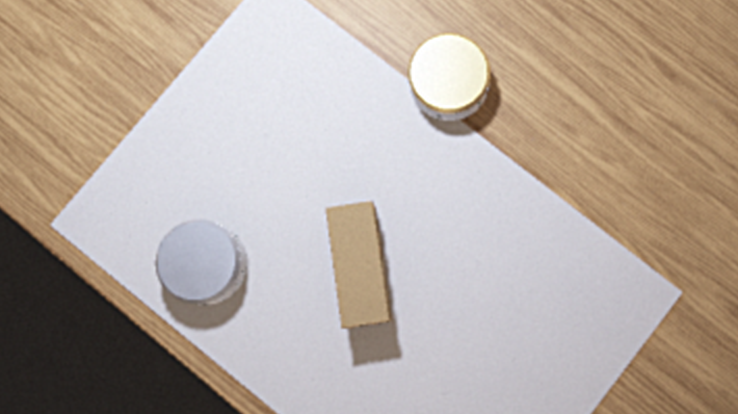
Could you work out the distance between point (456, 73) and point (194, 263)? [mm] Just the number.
325

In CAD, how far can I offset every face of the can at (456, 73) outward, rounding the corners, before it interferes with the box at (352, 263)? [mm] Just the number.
112

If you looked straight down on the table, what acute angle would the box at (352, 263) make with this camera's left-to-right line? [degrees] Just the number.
82

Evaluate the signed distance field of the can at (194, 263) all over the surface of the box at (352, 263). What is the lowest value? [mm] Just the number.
92

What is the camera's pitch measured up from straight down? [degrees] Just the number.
11

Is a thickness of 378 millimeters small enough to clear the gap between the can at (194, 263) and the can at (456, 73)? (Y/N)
N.

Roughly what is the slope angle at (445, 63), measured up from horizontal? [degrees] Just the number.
0

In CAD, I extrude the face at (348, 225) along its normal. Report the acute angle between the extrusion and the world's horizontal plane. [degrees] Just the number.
90

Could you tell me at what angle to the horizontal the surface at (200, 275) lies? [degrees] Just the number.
0

